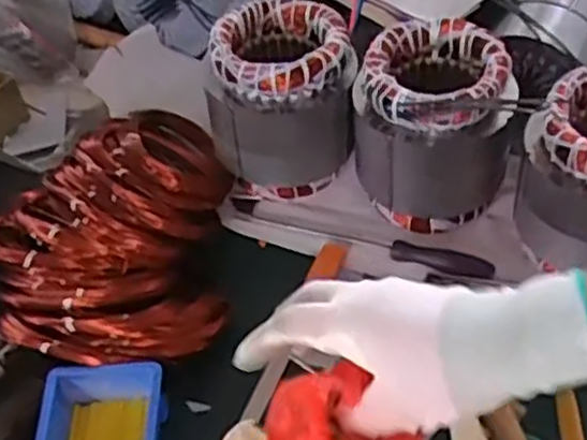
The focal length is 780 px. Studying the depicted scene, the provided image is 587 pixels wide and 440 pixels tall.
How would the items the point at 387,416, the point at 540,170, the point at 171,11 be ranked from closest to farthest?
the point at 387,416 < the point at 540,170 < the point at 171,11

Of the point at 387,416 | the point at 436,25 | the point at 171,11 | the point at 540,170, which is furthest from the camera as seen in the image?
the point at 171,11

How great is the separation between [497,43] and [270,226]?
0.989 ft

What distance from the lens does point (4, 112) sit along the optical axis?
942 mm

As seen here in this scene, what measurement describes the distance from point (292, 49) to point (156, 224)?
240 millimetres

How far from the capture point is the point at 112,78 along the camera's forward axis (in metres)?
0.983

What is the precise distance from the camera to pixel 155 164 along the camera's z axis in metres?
0.804

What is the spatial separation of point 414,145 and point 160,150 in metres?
0.307

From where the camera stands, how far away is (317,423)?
0.401m

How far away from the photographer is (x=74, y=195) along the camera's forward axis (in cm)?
78.8

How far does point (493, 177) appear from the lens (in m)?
0.793

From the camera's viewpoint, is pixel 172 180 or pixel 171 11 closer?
pixel 172 180

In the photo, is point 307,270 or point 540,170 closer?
point 540,170

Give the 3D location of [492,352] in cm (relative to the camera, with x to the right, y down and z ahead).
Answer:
(9.3, 6.2, 36.3)

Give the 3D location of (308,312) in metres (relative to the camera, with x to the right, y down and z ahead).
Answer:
(0.008, 0.049, 0.408)

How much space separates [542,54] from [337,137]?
0.230m

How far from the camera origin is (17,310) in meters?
0.730

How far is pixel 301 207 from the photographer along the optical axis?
866 mm

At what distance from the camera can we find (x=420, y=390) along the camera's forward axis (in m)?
0.379

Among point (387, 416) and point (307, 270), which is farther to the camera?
point (307, 270)

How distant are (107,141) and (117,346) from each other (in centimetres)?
26.2

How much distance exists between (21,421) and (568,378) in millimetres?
489

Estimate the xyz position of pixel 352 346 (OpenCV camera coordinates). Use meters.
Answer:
(0.030, 0.064, 0.395)
